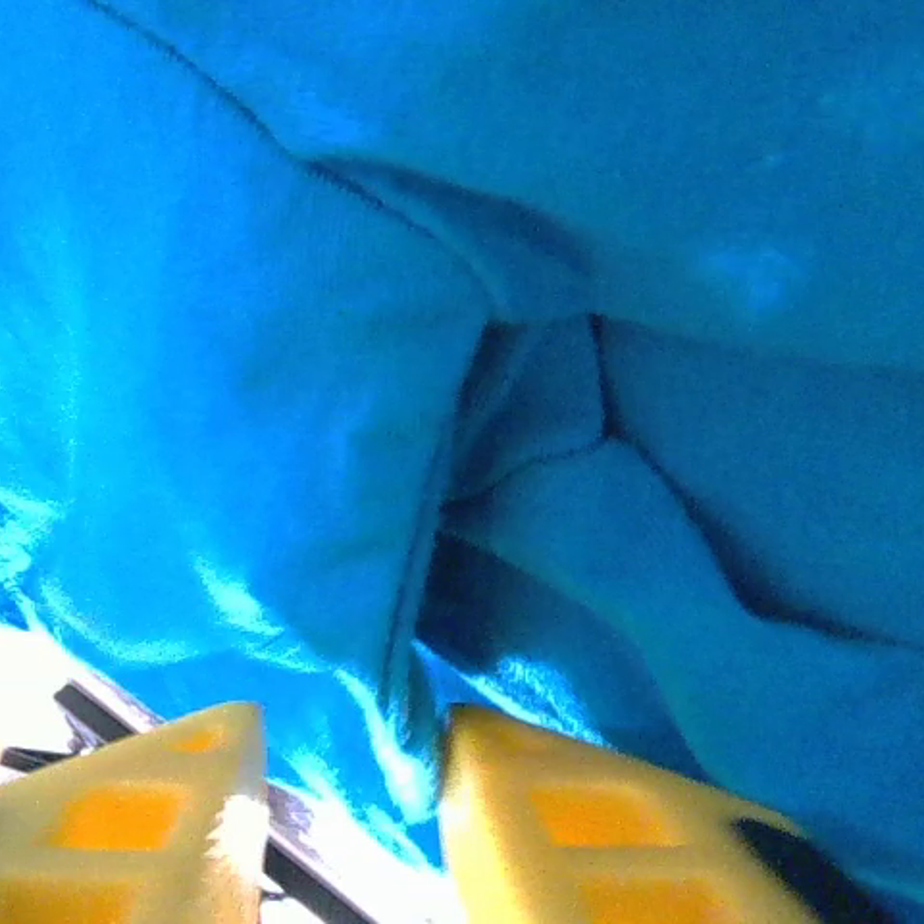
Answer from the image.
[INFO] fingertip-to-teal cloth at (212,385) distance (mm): 47
